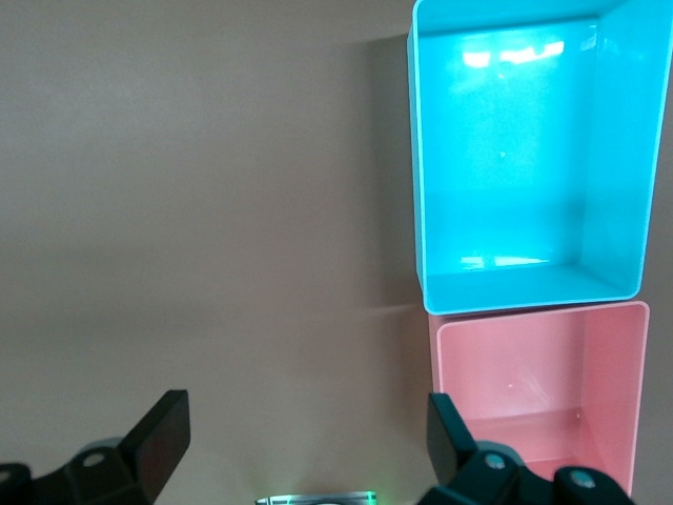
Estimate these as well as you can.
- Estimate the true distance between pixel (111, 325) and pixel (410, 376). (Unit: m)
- Around 0.424 m.
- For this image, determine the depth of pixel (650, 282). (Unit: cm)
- Around 54.0 cm.
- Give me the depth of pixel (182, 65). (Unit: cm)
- Around 47.0 cm.
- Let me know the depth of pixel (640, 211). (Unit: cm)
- Around 42.7 cm.
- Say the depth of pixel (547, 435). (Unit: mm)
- Around 611 mm.
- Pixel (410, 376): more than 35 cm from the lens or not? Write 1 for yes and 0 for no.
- 1
